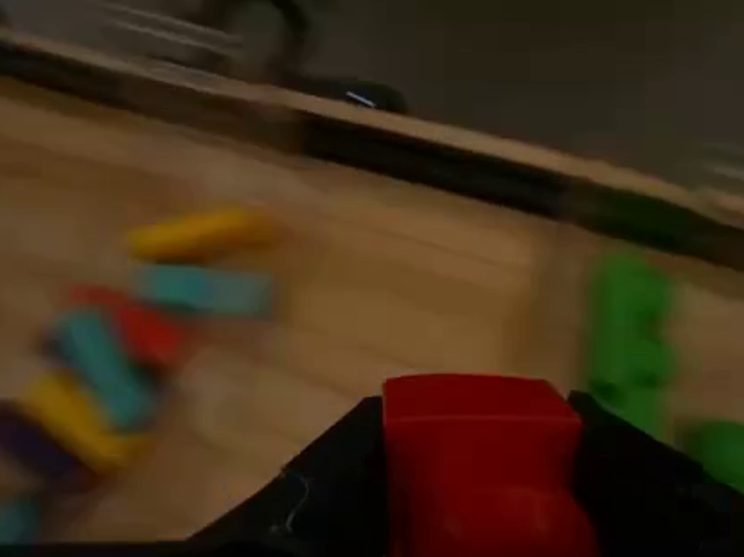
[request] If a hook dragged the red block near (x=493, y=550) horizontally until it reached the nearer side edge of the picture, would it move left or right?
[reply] right
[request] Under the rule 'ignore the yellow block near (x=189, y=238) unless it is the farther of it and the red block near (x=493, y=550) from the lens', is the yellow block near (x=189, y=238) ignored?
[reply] no
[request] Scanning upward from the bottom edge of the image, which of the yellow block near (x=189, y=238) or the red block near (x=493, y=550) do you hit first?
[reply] the red block
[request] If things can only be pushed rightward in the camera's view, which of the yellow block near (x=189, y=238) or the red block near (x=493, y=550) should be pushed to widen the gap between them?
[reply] the red block
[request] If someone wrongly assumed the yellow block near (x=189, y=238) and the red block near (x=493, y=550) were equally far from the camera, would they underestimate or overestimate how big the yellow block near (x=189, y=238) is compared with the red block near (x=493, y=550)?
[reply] underestimate
